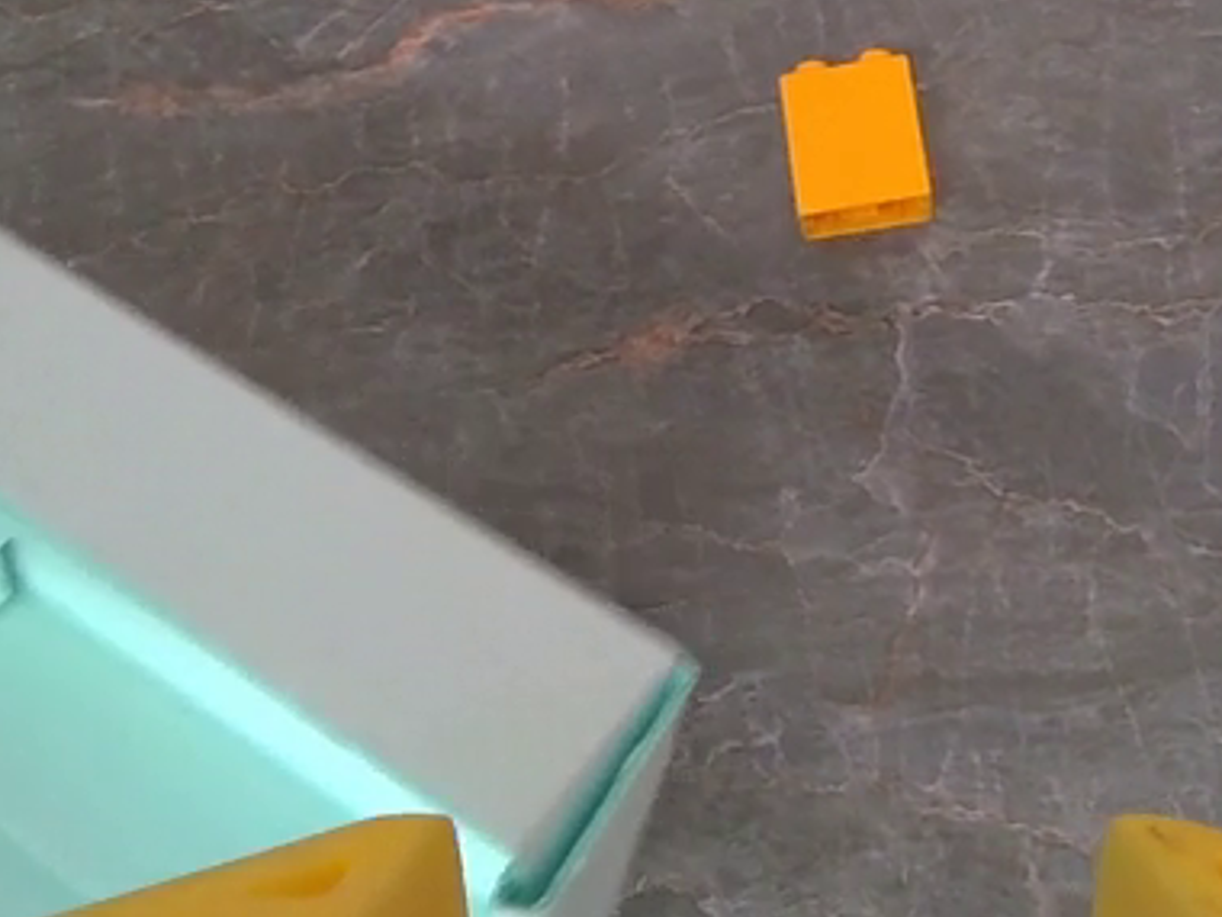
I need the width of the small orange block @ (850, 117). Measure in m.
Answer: 0.031 meters
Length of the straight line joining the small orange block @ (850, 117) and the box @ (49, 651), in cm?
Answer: 21.1 centimeters
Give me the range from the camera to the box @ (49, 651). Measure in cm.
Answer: 25.8 centimeters
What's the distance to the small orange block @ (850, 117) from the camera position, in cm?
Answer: 30.2 centimeters
